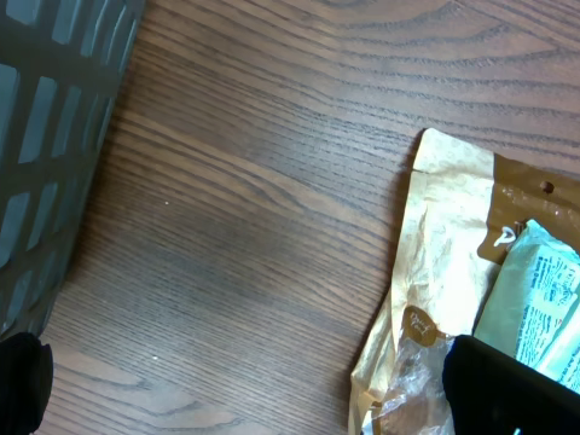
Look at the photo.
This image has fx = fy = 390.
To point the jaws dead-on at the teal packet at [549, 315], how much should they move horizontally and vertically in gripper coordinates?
right by 0.156m; down by 0.055m

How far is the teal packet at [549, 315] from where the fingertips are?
0.184m

